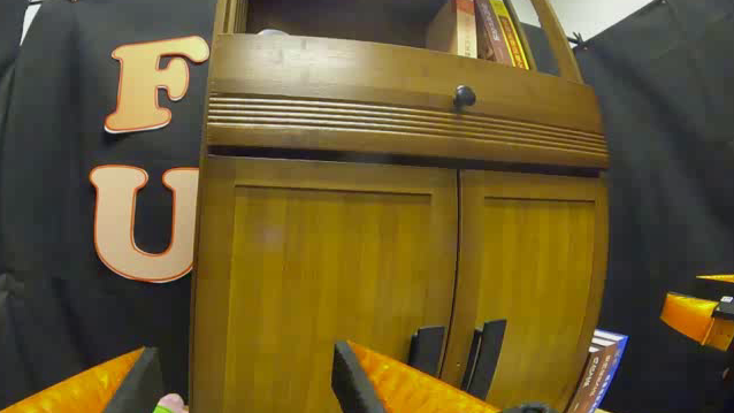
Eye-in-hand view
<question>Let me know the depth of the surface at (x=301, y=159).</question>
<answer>about 14.6 in</answer>
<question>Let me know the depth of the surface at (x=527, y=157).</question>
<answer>about 17.4 in</answer>
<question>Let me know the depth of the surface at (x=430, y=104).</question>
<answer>about 16.1 in</answer>
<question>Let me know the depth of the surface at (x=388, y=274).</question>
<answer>about 15.7 in</answer>
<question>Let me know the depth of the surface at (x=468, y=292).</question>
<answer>about 16.5 in</answer>
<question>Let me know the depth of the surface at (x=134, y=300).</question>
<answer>about 30.4 in</answer>
